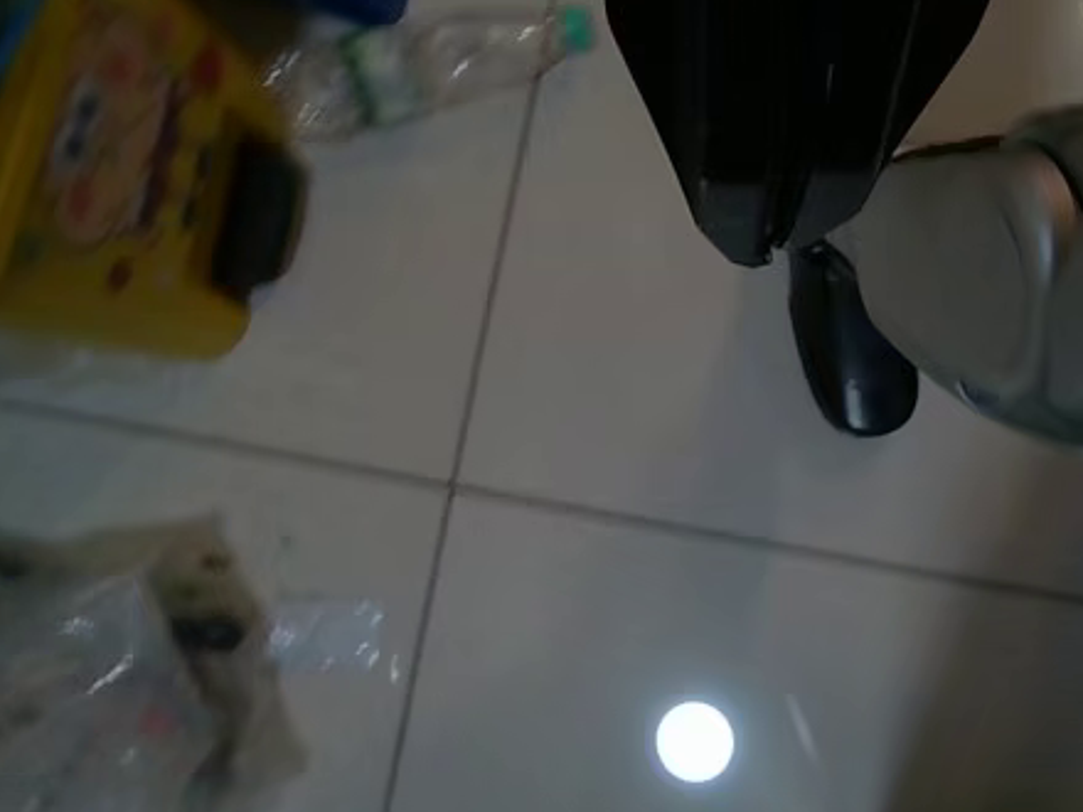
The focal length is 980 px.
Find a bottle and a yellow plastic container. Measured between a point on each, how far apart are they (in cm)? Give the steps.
Bottle: pixel (370, 79), depth ≈ 59.8 cm
Yellow plastic container: pixel (119, 205), depth ≈ 47.2 cm
Offset across the image ≈ 12.6 cm
Depth offset = 59.8 − 47.2 = 12.6 cm
Distance = √(offset across the image² + depth offset²) = √(12.6² + 12.6²) = 17.8 cm
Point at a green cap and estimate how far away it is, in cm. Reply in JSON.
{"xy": [577, 30], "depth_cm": 63.3}
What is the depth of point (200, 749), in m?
0.550
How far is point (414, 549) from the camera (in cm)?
60.9
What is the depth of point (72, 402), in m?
0.619
